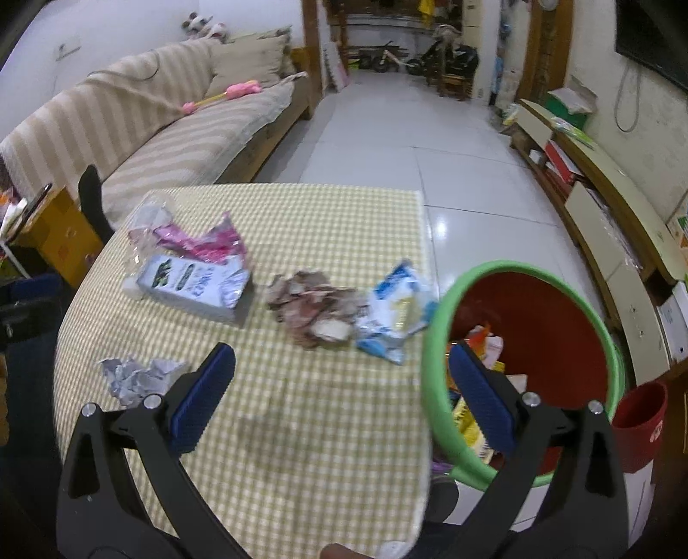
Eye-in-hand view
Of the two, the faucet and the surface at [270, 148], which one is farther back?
No faucet in this image

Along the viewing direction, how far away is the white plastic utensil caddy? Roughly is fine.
Not in this picture

Which of these is closer to the viewer: the blue-white pouch or the surface at [501, 153]?
The blue-white pouch

